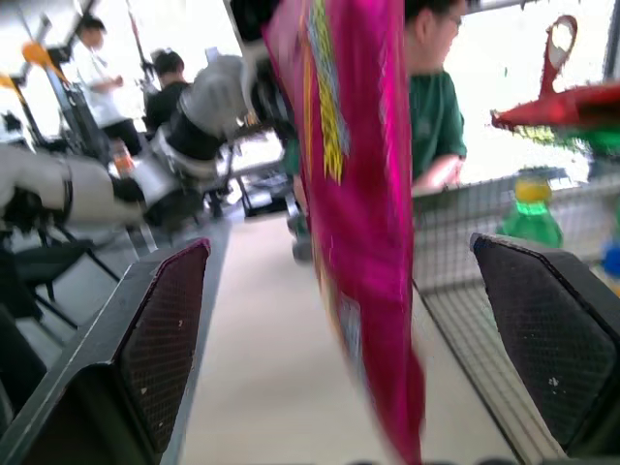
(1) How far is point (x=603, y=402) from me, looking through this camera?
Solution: ~61 mm.
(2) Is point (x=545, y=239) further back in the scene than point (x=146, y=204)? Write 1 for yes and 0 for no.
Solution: 0
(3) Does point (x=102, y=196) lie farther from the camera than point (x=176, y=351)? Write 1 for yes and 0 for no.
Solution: 1
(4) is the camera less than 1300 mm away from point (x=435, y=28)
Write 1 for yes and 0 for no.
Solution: 1
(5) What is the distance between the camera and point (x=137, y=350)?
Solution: ~62 mm.
